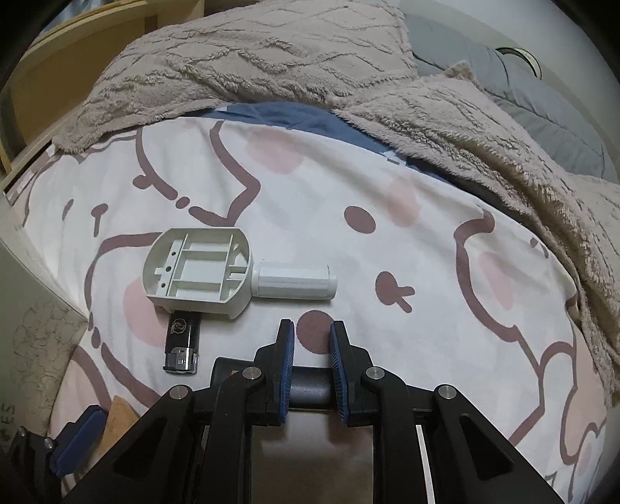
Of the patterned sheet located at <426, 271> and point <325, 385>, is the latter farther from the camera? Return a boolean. false
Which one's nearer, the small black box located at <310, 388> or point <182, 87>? Looks like the small black box located at <310, 388>.
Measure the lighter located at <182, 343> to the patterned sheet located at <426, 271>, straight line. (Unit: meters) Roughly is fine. It's about 0.16 m.
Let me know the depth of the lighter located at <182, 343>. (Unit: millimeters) Somewhere near 110 mm.
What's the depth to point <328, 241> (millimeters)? It's 156 mm away.
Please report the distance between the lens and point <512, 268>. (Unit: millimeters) It's about 151 mm away.
